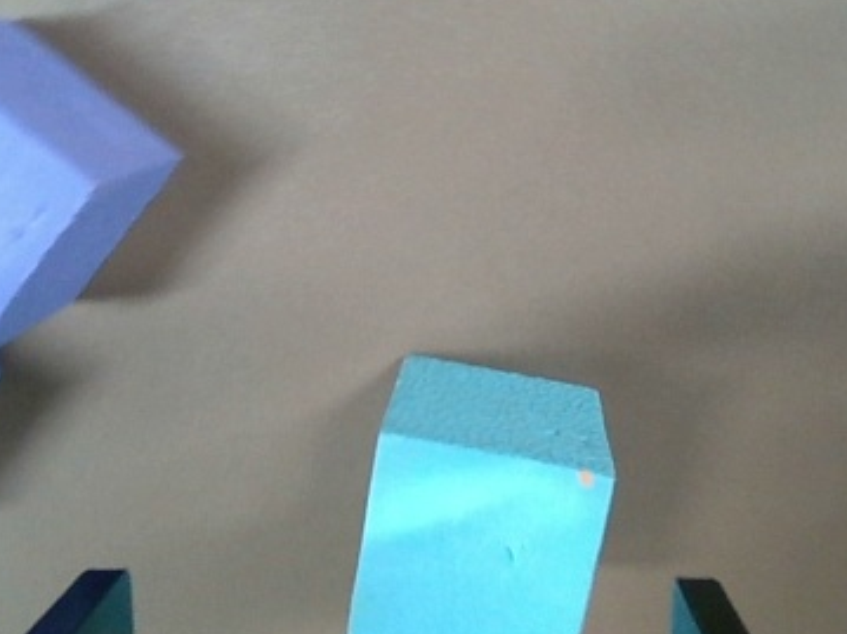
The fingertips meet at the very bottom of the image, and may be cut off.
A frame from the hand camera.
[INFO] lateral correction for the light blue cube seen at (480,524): 1.5 cm to the right
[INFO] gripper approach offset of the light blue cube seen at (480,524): 6.1 cm
